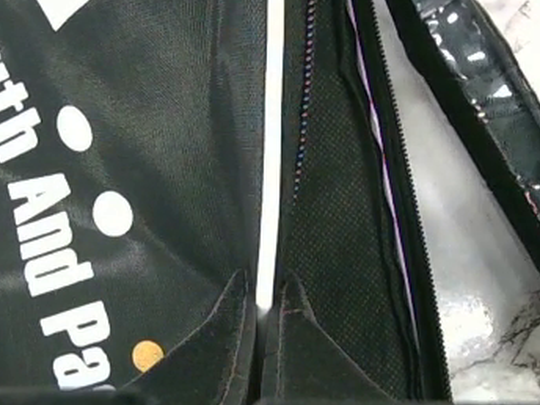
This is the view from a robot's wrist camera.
> I'd like the distance from the camera to the spot at pixel (529, 358). Answer in a sentence.
The spot at pixel (529, 358) lies at roughly 20.3 centimeters from the camera.
> Would the spot at pixel (341, 386) be more than 20 centimeters from the camera in this shot?
no
> Between the spot at pixel (54, 29) and the spot at pixel (165, 76), what's the distance? Answer in a sentence.
The estimated distance from the spot at pixel (165, 76) to the spot at pixel (54, 29) is 3.7 centimeters.
> Let me know whether the spot at pixel (87, 124) is farther from the camera than 30 centimeters.
no
